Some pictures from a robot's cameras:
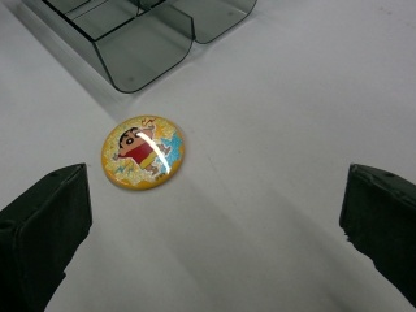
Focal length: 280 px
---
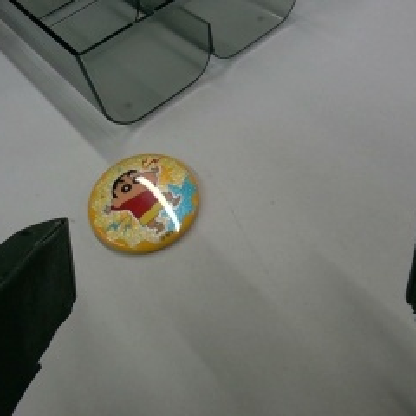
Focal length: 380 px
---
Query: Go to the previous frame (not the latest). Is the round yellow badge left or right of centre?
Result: left
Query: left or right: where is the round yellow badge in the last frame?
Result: left
